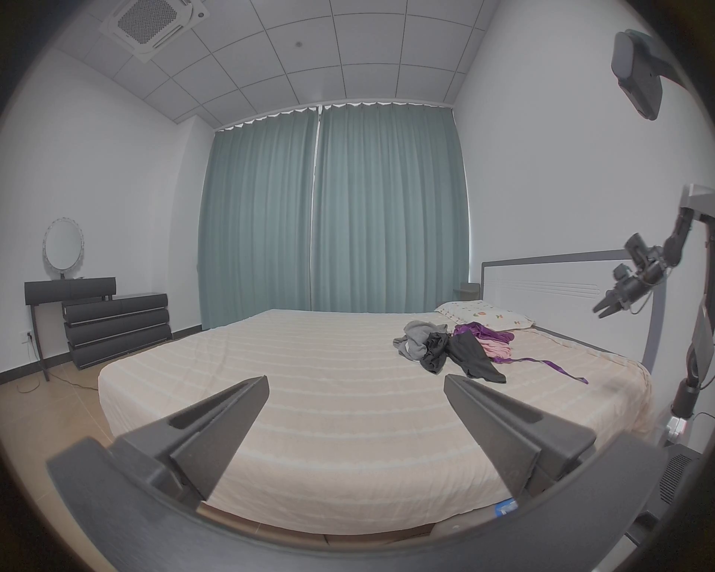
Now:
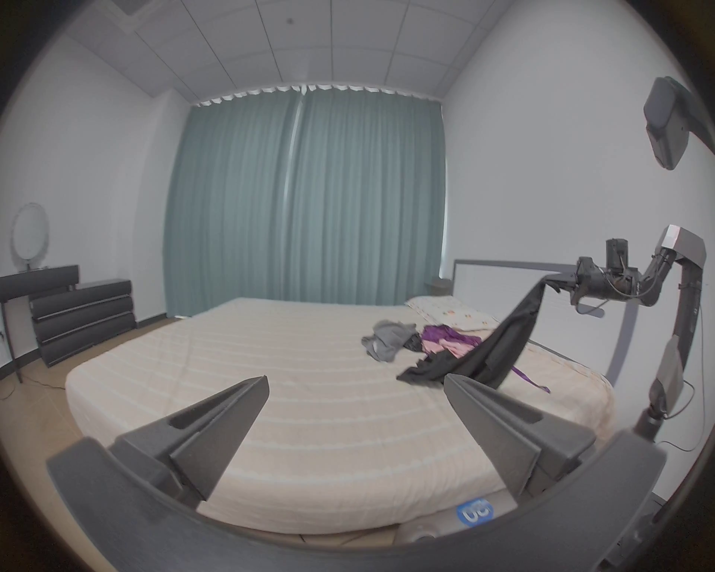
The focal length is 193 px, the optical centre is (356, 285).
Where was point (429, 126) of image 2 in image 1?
[444, 133]
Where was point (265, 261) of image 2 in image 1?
[295, 274]
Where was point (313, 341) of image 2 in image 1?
[345, 344]
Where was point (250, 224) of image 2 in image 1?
[280, 240]
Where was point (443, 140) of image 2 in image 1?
[459, 146]
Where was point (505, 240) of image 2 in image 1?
[530, 236]
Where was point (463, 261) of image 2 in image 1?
[490, 264]
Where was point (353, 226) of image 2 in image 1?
[378, 236]
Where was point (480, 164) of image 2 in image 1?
[498, 164]
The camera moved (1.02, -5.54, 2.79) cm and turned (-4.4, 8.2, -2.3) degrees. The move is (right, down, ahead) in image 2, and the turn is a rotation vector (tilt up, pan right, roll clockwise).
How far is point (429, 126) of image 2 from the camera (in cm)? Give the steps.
Match in image 1: (444, 133)
Lens distortion: too large to triangulate
Depth ≈ 176.7 cm
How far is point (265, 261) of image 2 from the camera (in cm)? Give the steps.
Match in image 1: (295, 274)
Lens distortion: small
Without the rotation = (295, 274) rotated by (4.4, -8.2, 2.3) degrees = (263, 255)
Parallax in y = 255 - 261 = -6 px, too small to triangulate
Depth ≈ 185.8 cm
